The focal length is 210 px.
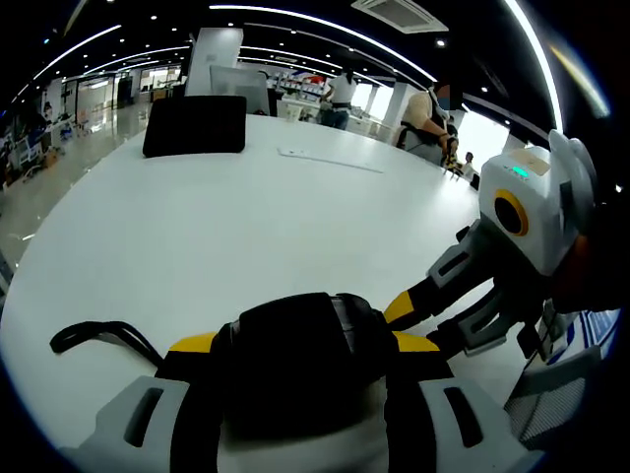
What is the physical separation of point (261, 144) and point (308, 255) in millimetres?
390

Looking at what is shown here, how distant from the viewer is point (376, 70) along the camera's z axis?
13.900ft

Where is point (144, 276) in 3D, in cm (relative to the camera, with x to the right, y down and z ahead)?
(-15.2, 3.3, 14.3)

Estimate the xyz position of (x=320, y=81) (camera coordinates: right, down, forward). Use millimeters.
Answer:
(258, -4414, 4540)

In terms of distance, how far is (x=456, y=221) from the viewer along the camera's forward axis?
0.47 meters

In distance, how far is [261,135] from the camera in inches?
21.93

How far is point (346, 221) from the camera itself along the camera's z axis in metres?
0.30

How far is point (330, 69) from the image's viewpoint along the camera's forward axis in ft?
14.50

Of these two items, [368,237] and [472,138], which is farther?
[472,138]

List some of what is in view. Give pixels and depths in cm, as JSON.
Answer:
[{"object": "table", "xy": [246, 216], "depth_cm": 24.7}]

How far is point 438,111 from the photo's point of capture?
3.444 feet

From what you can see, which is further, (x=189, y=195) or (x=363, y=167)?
(x=363, y=167)

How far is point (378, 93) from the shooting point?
4.76m

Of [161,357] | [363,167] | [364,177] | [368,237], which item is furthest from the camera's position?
[363,167]

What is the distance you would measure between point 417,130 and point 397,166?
2.508 feet

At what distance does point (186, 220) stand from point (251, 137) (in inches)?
16.09

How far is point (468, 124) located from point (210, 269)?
627.2 centimetres

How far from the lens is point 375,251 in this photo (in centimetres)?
26.0
